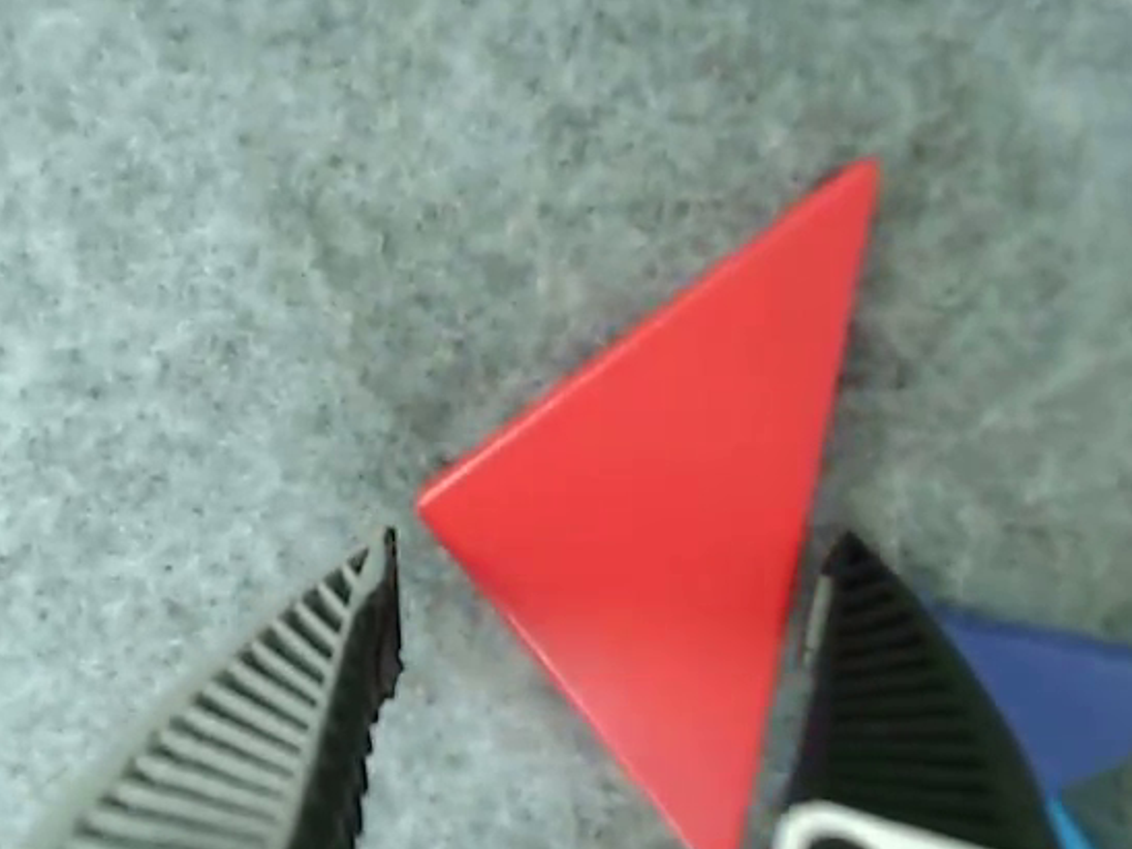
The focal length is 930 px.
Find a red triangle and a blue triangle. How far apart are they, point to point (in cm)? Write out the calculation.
Red triangle: at (631, 519), depth: about 11.4 cm
Blue triangle: at (1075, 699), depth: about 11.9 cm
Gap in the image plane: about 6.1 cm
Depth gap = 11.9 - 11.4 = 0.5 cm
Total distance = sqrt(gap in the image plane^2 + depth gap^2) = sqrt(6.1^2 + 0.5^2) = 6.1 cm
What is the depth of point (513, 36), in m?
0.11
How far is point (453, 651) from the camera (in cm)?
13.0
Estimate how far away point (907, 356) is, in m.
0.12
